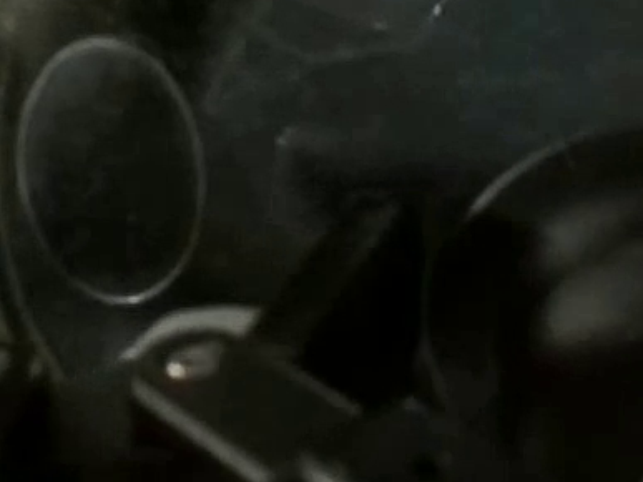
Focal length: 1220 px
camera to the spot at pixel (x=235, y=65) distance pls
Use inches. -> 7.0 in
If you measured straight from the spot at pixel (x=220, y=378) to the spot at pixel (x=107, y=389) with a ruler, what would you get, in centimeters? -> 1.0 cm
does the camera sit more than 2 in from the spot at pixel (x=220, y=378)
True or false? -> True
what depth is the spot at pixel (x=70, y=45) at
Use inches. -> 6.9 in
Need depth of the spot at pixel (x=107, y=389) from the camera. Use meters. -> 0.115 m
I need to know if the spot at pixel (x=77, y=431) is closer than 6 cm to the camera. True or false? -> False
